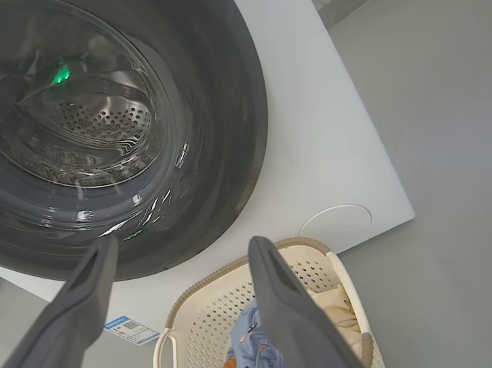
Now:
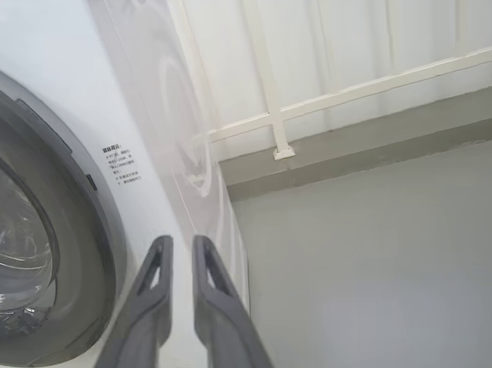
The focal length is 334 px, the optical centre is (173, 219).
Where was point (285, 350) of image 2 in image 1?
[420, 162]
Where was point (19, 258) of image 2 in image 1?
[122, 156]
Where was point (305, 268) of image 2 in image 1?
[397, 85]
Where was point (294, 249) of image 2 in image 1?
[372, 76]
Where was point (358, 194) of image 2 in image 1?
out of view
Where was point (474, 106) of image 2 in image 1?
out of view
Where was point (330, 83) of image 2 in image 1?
out of view
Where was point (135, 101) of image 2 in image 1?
out of view
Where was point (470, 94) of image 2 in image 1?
out of view
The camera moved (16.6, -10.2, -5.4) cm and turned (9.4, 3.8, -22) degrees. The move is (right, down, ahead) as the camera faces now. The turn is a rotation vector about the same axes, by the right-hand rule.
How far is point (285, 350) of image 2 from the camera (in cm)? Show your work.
Match in image 1: (420, 162)
Lens distortion: too large to triangulate
Estimated depth ≈ 66.0 cm
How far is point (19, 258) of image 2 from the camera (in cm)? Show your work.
Match in image 1: (122, 156)
Lens distortion: small
With the camera's turn undone = (122, 156) rotated by (-9.4, -3.8, 22) degrees = (118, 191)
Disparity in x = 118 − 19 = 99 px
Pixels from centre = 118 − 173 = -55 px
Depth = (focal length × move right − pixels from centre × move ahead) / disparity = (334 × 16.6 − (-55) × (-5.4)) / 99 = (5544.4 − 297) / 99 = 5247.4 / 99 = 53.0 cm
